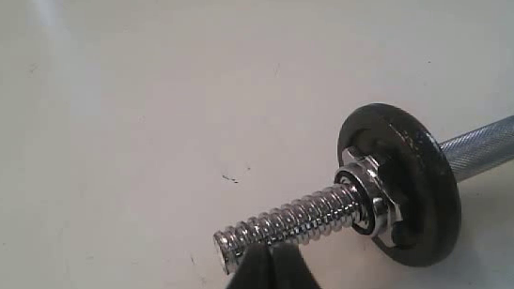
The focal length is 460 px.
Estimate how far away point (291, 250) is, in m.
0.111
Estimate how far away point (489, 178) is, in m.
0.297
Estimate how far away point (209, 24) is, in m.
0.478
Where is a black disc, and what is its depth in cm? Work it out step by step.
Position in the image: (381, 129)
Endpoints: (368, 105), (437, 261)
Size in the image = √((437 - 368)² + (261 - 105)²) = 171 px
Physical size ≈ 7.8 cm
Distance from the camera = focal length · physical size / size in the image = 460 · 7.8 / 171 = 21.0 cm
